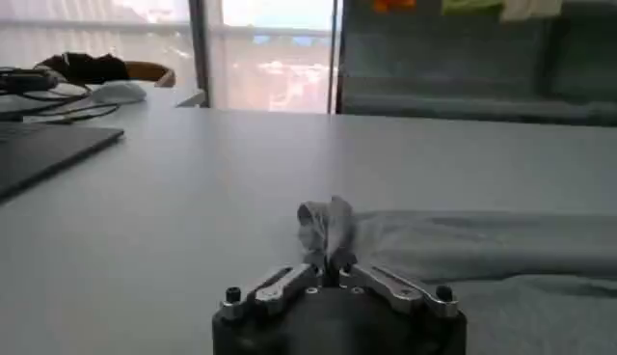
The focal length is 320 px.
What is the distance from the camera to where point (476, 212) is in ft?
0.93

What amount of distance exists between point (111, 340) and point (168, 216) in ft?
0.40

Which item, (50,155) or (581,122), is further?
(581,122)

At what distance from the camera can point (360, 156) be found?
420mm

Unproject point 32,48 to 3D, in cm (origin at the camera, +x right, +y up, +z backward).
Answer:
(-152.5, 73.0, -174.1)

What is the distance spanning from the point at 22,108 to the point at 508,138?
2.763 feet

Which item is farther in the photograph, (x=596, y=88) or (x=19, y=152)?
(x=596, y=88)

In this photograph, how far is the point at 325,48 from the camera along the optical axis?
1604 mm

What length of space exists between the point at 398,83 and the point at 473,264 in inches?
49.05

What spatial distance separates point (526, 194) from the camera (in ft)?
1.11

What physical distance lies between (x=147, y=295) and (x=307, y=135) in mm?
345

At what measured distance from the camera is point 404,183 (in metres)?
0.35

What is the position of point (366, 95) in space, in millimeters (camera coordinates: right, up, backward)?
(203, 303, -1126)

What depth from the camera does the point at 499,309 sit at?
0.18 m

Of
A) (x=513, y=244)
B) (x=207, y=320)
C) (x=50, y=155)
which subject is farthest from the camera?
(x=50, y=155)

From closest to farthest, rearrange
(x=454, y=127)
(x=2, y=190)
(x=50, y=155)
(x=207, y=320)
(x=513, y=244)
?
(x=207, y=320) → (x=513, y=244) → (x=2, y=190) → (x=50, y=155) → (x=454, y=127)

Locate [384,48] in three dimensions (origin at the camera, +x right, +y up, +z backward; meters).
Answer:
(0.332, 0.590, -1.410)

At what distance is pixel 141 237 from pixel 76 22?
79.16 inches

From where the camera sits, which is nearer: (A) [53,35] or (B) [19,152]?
(B) [19,152]

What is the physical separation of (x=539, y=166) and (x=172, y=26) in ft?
5.86

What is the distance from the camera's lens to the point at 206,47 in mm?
1666

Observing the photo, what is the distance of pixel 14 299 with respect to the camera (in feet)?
0.61

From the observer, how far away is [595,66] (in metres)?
1.14
